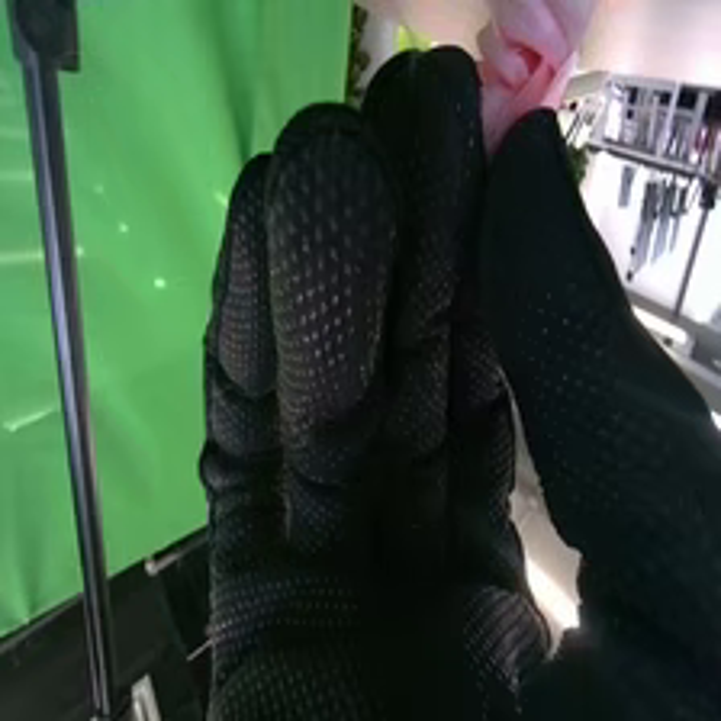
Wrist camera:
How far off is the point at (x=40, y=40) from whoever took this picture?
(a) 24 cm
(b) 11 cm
a
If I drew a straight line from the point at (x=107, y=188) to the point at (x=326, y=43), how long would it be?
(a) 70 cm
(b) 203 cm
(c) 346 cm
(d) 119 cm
a
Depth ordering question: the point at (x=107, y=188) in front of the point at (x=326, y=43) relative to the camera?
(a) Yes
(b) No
a
